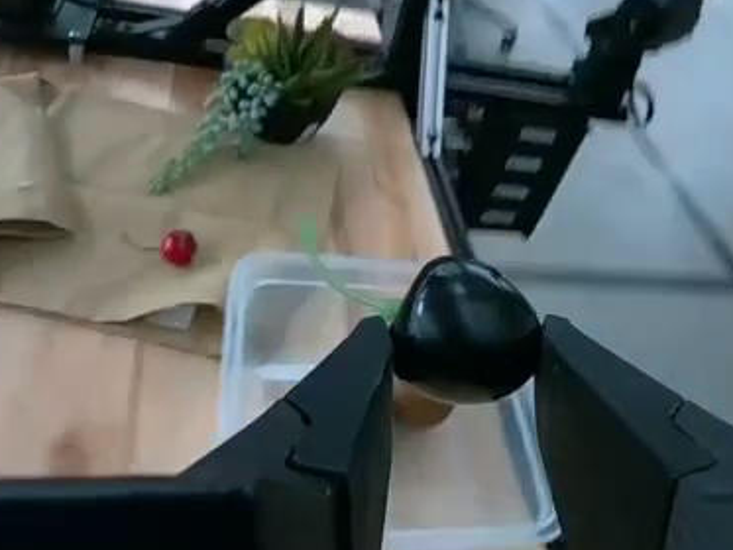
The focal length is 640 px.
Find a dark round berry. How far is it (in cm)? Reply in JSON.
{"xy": [466, 332], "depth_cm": 10.0}
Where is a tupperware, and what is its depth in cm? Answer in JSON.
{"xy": [460, 478], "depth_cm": 37.5}
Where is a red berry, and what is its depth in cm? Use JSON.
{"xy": [177, 250], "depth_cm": 42.3}
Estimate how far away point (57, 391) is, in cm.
34.8
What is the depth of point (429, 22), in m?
0.613
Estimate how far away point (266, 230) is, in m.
0.472
